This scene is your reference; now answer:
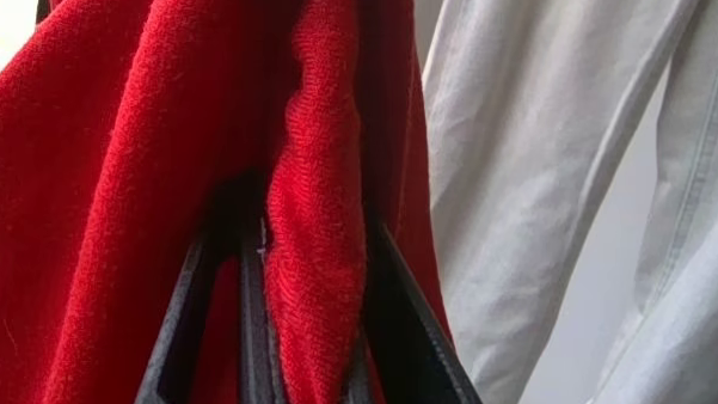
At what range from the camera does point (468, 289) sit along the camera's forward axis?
858 millimetres

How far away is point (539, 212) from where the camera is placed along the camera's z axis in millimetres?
848

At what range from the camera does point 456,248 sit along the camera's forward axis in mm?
868

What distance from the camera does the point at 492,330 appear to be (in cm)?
83.3

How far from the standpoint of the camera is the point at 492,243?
0.856 m

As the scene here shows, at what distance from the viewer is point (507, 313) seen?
838 mm
